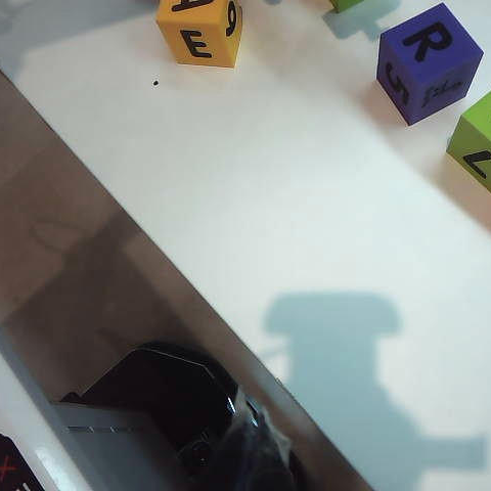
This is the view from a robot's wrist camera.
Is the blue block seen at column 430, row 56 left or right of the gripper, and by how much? For the blue block seen at column 430, row 56: 0.094 m right.
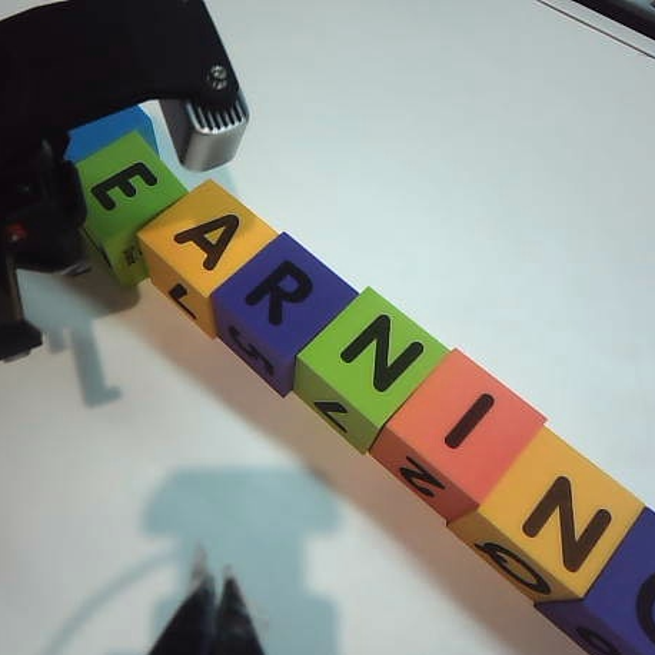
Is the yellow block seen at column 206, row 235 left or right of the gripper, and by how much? For the yellow block seen at column 206, row 235: 0.031 m left.
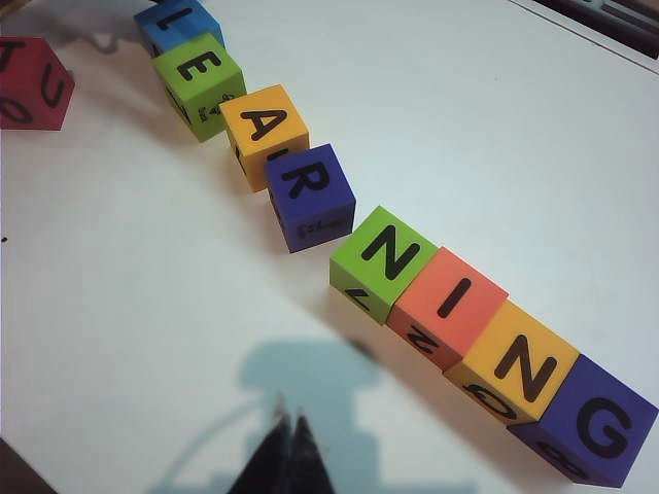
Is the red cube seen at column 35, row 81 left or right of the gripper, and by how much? For the red cube seen at column 35, row 81: 0.227 m left.
